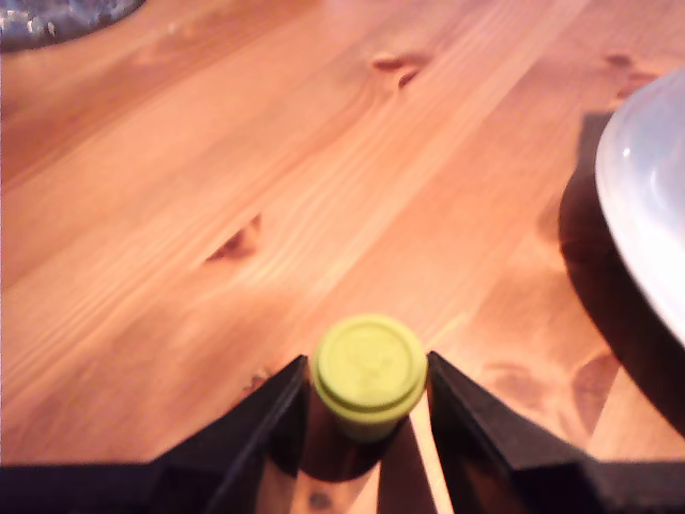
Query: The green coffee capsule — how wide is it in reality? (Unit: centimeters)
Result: 3.1
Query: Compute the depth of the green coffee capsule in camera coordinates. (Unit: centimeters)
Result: 12.5
